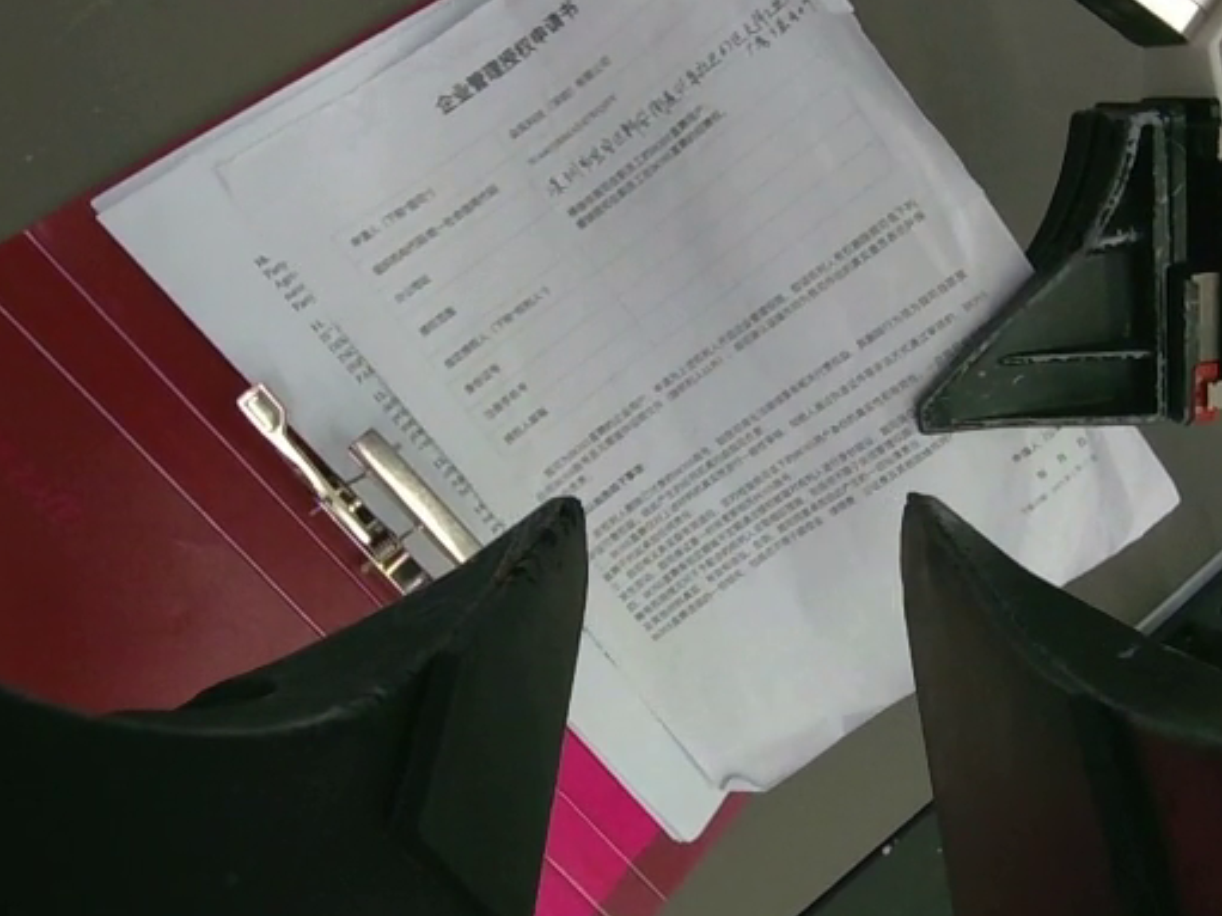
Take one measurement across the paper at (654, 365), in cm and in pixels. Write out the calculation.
Physical size ≈ 20.6 cm
Opposite edges: (476, 495), (951, 152)
Size in the image = sqrt((951 - 476)^2 + (495 - 152)^2) = 586 px
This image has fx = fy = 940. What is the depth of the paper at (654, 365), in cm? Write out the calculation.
Distance = focal length * physical size / size in the image = 940 * 20.6 / 586 = 33.0 cm
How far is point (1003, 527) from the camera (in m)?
0.344
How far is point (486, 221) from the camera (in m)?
0.335
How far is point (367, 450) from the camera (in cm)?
30.4
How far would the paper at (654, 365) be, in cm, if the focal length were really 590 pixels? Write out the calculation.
Distance = focal length * physical size / size in the image = 590 * 20.6 / 586 = 20.7 cm
